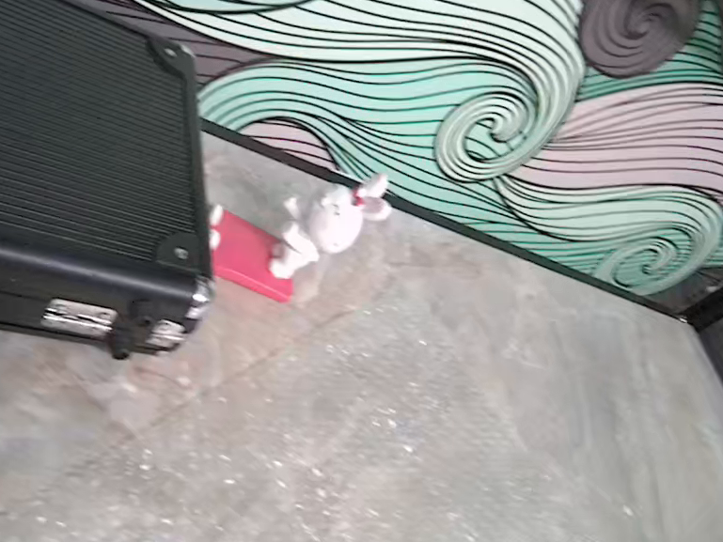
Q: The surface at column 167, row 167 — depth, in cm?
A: 34.7 centimeters.
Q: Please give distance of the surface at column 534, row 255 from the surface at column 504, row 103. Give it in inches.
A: 8.8 inches.
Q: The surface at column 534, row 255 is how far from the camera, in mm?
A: 764 millimeters.
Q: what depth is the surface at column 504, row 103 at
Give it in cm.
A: 59.1 centimeters.
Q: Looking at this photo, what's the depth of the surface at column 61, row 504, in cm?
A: 28.0 centimeters.
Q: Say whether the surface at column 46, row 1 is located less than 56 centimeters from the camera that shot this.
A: Yes.
